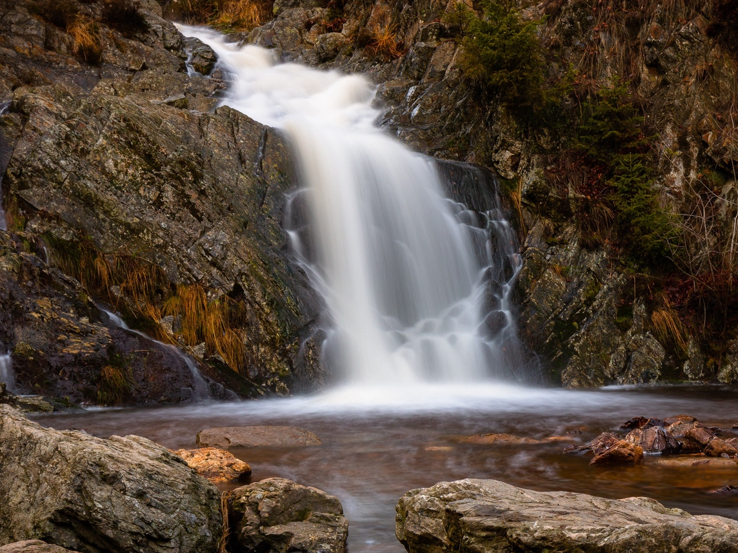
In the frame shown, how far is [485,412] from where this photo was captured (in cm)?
849

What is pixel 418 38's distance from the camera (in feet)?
57.0

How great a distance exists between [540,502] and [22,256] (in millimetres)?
8550

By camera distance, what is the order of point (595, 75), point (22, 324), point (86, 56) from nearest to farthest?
point (22, 324) < point (595, 75) < point (86, 56)

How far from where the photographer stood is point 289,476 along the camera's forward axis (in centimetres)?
560

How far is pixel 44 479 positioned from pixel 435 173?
392 inches

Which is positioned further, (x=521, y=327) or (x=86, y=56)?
(x=86, y=56)

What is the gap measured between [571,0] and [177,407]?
11010mm

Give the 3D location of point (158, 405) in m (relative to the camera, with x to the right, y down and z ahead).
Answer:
(-2.59, 1.60, 9.16)

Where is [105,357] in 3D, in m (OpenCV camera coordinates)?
(-3.25, 1.00, 9.21)

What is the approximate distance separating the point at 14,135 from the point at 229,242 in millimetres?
3982

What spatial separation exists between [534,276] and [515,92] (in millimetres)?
3389

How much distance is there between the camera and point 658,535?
2629 mm

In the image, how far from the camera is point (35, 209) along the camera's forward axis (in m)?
10.2

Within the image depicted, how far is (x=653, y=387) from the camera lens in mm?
10457

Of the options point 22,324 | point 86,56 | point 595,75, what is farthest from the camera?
point 86,56

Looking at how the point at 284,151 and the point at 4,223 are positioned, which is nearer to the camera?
the point at 4,223

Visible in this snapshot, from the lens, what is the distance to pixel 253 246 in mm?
10699

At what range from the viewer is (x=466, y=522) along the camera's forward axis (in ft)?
9.86

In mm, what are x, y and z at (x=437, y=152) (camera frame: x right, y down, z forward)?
(1343, -2433, 13737)

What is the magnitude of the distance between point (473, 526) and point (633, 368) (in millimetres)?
8648

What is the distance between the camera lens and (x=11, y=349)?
29.5 ft

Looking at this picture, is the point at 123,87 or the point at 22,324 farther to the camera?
the point at 123,87
